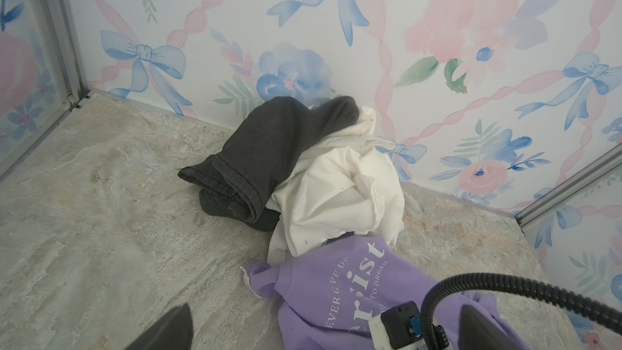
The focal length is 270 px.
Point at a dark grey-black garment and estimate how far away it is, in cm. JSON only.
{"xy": [240, 174], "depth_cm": 34.7}
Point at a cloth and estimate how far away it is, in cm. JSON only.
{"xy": [338, 284], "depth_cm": 40.9}
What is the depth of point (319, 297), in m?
0.373
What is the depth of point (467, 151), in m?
0.693
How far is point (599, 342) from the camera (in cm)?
64.2
